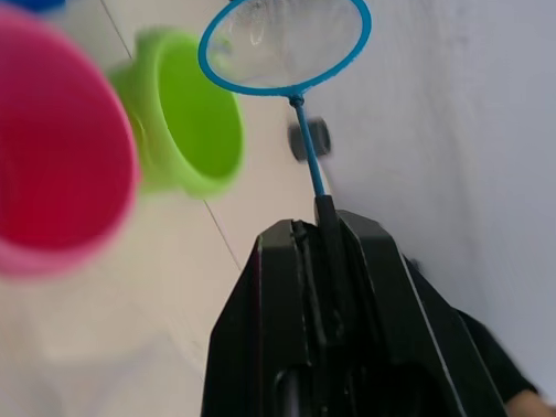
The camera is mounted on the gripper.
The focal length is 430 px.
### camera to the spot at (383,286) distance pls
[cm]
It's roughly 6.5 centimetres from the lens.

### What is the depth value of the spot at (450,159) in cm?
About 81.1 centimetres.

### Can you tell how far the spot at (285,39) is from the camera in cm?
Somewhere near 19.3 centimetres.

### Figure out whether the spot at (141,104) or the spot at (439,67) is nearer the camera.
The spot at (141,104) is the nearer one.

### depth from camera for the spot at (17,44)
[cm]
Roughly 18.3 centimetres.

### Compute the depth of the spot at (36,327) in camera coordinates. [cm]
That's 25.6 centimetres.

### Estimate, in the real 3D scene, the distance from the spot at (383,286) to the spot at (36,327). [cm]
Close to 25.8 centimetres.

